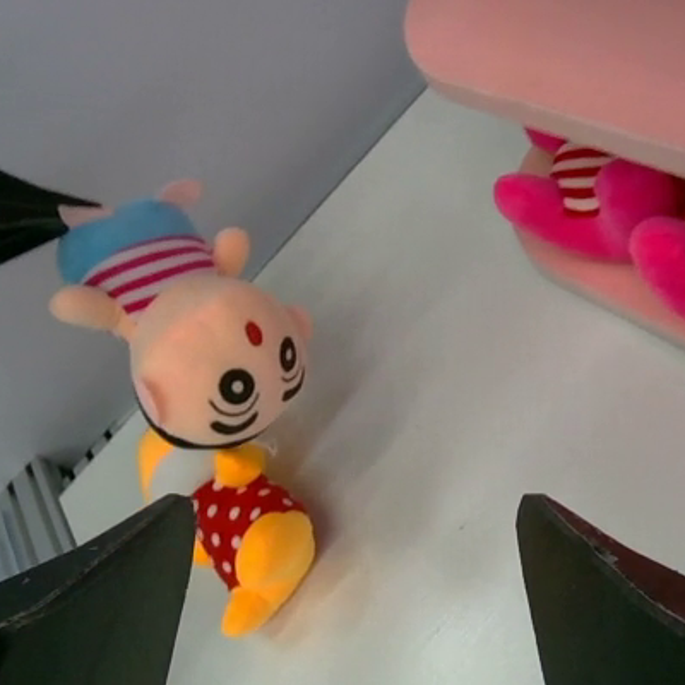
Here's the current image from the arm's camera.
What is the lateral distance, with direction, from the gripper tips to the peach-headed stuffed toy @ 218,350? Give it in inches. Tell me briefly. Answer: 3.2 inches left.
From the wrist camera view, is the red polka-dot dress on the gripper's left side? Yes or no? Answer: yes
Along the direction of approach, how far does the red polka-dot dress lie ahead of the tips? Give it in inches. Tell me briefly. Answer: Approx. 6.6 inches.
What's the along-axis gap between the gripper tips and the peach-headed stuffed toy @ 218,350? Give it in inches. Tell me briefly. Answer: 7.6 inches forward.
